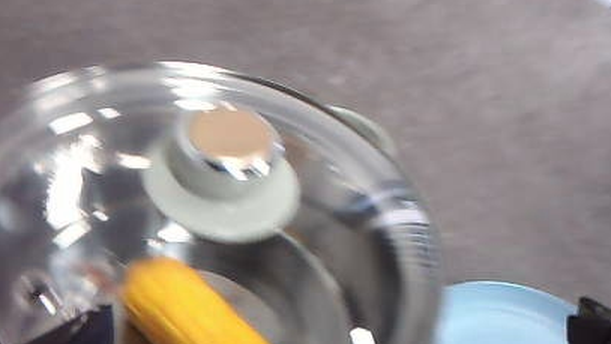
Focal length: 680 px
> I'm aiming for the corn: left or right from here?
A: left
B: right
A
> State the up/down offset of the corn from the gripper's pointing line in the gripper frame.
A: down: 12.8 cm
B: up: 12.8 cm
A
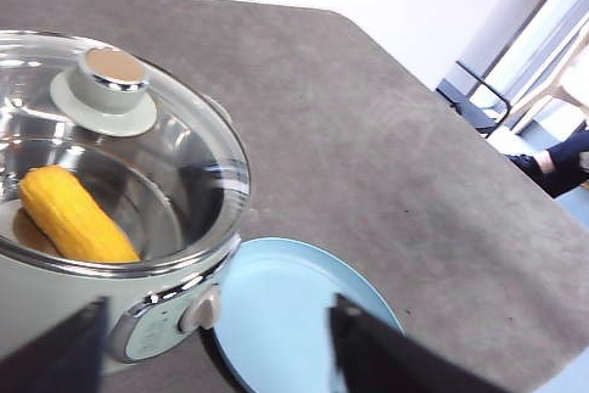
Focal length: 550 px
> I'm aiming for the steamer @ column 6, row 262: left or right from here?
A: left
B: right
A
